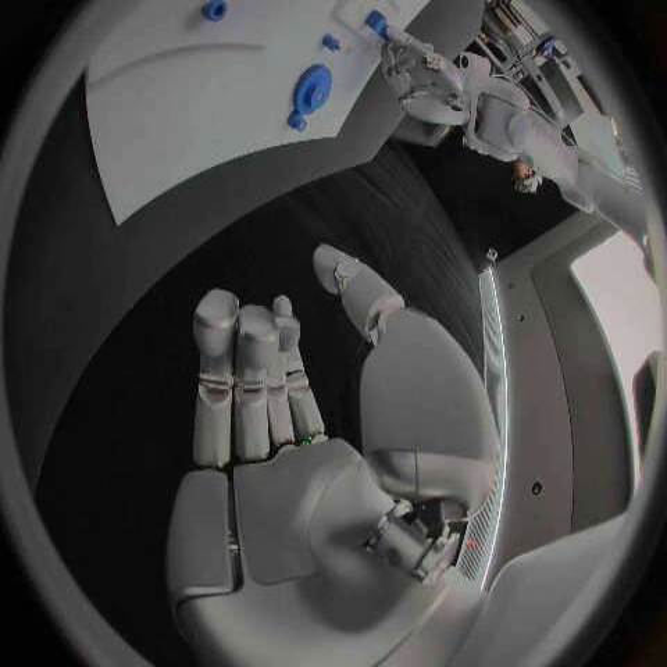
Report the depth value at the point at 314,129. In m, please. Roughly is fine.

0.25

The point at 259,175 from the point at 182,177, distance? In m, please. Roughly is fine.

0.15

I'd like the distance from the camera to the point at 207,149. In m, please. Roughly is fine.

0.13

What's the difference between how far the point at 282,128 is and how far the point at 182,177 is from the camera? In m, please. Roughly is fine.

0.06

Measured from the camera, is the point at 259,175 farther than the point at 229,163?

Yes

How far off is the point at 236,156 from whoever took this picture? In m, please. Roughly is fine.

0.17

